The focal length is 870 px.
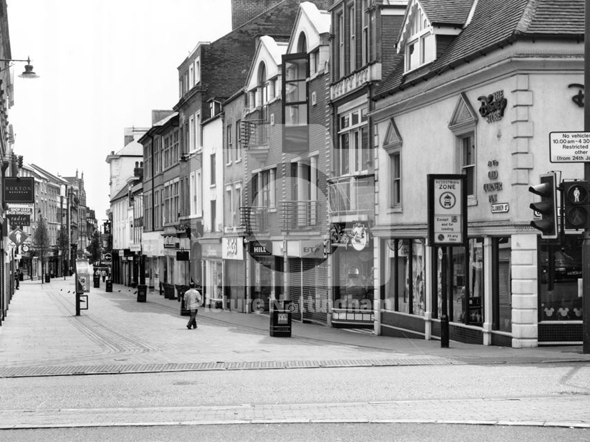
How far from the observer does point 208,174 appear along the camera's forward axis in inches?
1843

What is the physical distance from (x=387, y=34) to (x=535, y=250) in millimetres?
10953

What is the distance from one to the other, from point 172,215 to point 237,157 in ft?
57.9

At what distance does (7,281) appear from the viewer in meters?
41.3

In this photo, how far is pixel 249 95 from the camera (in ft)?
130

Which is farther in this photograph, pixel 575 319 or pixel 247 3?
pixel 247 3

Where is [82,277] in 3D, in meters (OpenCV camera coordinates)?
(-10.35, 2.77, 42.39)

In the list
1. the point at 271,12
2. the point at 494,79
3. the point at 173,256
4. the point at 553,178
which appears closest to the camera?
the point at 553,178

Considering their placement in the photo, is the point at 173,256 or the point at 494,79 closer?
the point at 494,79

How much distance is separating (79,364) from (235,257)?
23671mm

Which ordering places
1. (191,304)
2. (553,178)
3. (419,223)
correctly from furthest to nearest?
(191,304) > (419,223) > (553,178)

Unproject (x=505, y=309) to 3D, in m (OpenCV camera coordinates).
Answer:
(4.57, 1.92, 18.87)

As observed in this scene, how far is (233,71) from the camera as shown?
158ft

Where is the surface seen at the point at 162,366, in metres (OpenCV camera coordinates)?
(-2.52, 2.78, 16.55)

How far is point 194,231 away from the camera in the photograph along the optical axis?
49786mm

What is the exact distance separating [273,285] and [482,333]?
58.7 feet

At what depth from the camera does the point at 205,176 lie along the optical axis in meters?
47.5

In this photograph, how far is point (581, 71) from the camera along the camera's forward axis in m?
18.2

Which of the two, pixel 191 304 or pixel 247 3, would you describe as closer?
pixel 191 304

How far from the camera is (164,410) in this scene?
439 inches

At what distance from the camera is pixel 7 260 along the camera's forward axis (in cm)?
4078

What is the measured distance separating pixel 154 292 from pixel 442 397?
2175 inches

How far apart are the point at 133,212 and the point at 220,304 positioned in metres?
35.9
